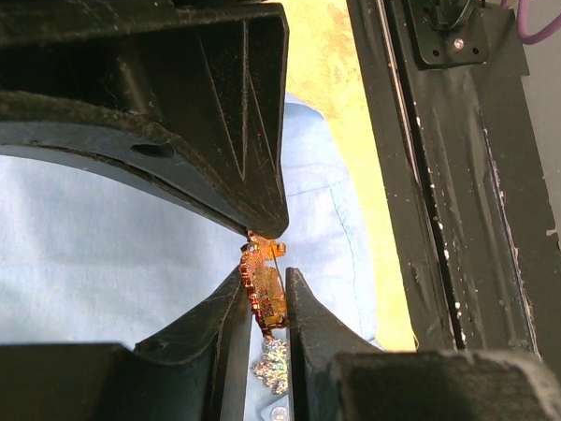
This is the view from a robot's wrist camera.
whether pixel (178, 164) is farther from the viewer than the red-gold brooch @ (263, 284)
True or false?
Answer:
false
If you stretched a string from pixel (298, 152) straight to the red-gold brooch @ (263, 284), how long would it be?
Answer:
About 0.174 meters apart.
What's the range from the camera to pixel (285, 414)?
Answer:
0.236 meters or so.
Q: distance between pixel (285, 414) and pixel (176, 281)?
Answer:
0.115 meters or so.
